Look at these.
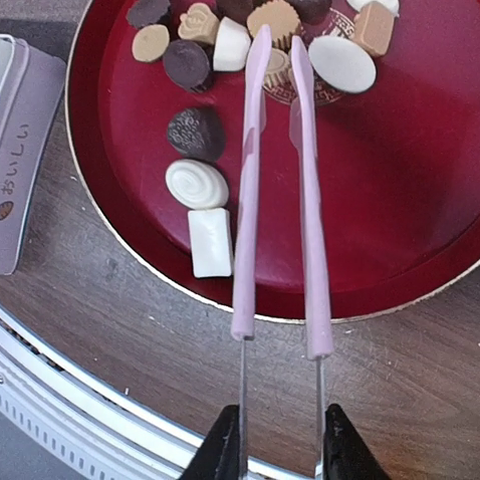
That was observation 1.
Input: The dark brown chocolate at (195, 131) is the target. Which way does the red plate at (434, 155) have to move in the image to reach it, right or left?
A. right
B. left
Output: B
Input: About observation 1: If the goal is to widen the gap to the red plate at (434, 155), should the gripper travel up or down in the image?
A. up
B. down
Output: B
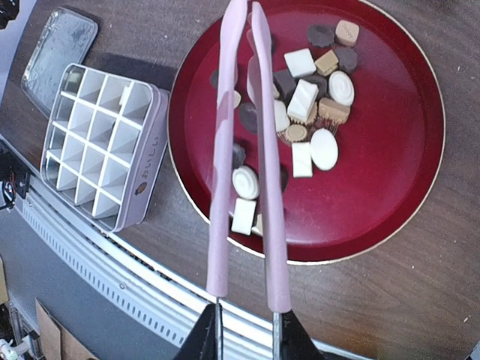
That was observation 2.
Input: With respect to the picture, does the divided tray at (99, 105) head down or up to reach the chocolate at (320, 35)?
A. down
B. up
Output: B
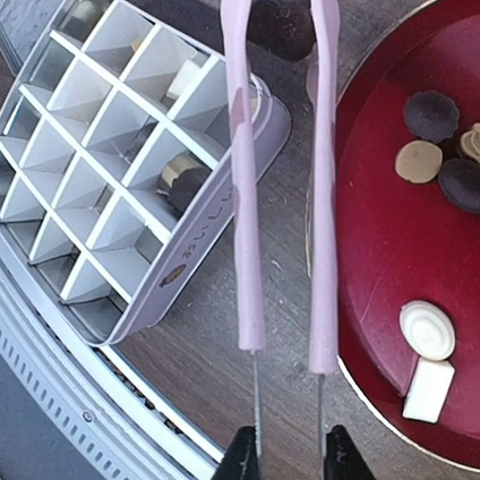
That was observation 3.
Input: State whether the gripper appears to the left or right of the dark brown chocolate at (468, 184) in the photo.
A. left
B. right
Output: A
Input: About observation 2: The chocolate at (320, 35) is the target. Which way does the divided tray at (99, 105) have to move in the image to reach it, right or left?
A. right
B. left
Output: A
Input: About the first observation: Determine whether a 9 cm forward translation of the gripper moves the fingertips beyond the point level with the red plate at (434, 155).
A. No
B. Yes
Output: A
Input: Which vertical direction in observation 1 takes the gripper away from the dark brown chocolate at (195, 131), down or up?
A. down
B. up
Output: A
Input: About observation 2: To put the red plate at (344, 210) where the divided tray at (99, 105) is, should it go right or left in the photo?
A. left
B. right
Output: A
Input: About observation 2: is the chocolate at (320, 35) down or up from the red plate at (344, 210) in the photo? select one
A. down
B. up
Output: B
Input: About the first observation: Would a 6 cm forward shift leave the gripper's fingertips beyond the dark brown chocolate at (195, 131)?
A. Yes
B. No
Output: B
